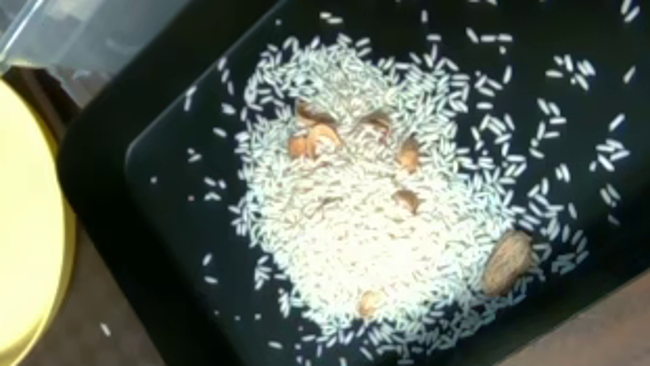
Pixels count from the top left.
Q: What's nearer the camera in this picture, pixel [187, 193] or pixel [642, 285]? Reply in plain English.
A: Pixel [642, 285] is closer to the camera.
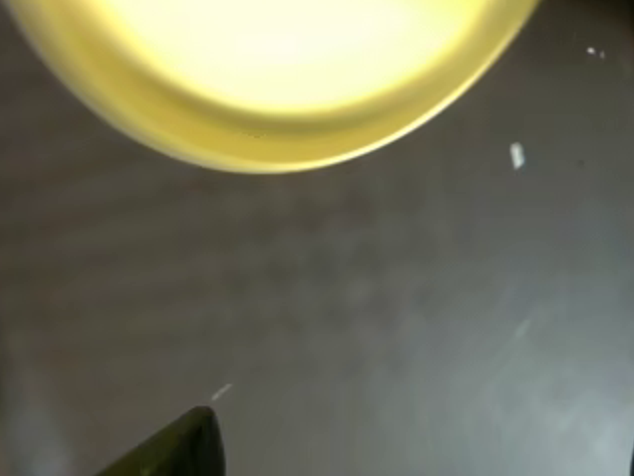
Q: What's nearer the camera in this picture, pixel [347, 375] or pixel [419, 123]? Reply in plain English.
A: Pixel [419, 123] is closer to the camera.
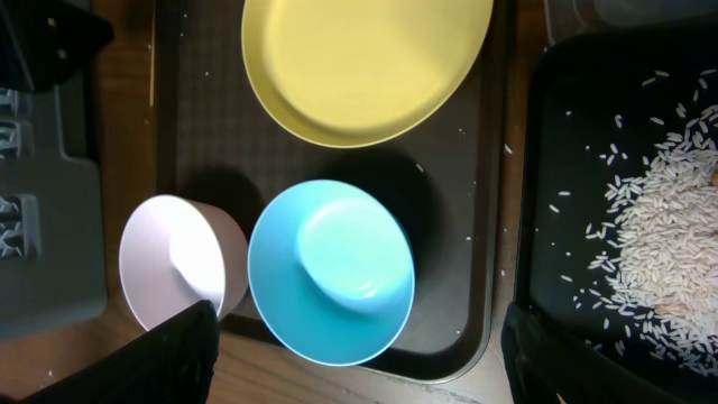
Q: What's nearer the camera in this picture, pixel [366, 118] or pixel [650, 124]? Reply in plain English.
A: Pixel [650, 124] is closer to the camera.
